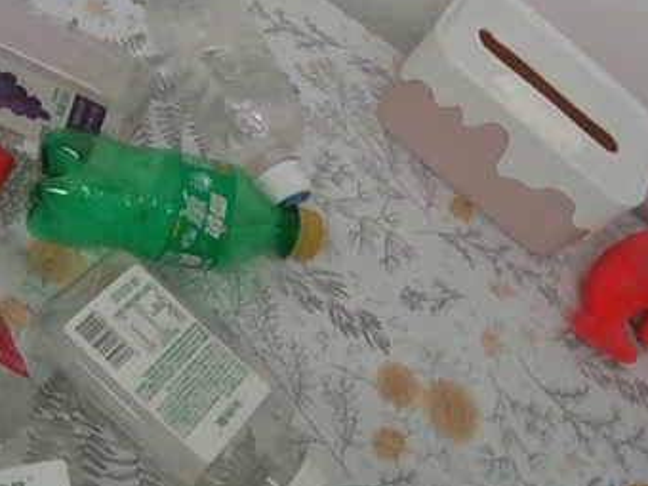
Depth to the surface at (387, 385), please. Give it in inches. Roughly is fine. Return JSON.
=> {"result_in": 18}
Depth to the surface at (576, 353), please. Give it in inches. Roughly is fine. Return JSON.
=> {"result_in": 22}
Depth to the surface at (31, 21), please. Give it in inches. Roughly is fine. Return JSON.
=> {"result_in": 15}
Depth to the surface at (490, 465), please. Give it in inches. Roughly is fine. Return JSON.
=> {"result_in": 18}
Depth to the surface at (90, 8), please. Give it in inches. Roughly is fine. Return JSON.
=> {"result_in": 19}
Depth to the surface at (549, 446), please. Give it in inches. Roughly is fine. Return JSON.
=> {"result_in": 20}
